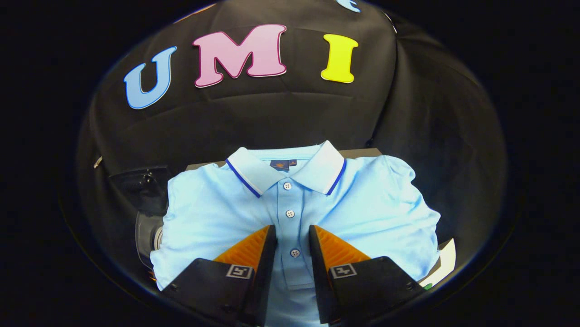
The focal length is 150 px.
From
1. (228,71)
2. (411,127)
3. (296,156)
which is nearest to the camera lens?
(296,156)

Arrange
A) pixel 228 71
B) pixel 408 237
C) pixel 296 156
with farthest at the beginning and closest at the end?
pixel 228 71 → pixel 296 156 → pixel 408 237

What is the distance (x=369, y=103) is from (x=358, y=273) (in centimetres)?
79.7

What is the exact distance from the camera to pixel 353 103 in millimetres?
604

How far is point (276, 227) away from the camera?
14.6 centimetres

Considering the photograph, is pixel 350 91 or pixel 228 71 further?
pixel 350 91

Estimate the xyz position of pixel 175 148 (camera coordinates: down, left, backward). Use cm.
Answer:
(-11.7, 57.3, -54.7)

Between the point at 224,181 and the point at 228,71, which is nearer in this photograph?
the point at 224,181

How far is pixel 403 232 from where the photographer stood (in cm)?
12.7

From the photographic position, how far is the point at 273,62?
16.05 inches

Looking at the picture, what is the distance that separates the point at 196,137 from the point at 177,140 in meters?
0.107

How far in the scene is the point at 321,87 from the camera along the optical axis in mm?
526

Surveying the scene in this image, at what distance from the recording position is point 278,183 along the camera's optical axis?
185 mm

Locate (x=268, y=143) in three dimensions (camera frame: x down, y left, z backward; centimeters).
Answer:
(-14.1, 11.9, -69.0)

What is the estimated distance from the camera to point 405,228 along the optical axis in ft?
0.426

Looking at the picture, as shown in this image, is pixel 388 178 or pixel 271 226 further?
pixel 388 178

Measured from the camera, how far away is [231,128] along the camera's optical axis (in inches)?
22.93

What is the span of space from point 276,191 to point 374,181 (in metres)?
0.132

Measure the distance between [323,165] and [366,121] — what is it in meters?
0.679

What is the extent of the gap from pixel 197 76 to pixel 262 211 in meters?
0.600

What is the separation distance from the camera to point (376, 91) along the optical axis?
1.836ft

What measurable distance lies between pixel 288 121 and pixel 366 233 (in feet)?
1.963

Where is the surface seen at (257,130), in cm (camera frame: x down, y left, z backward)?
(-19.8, 15.7, -62.5)
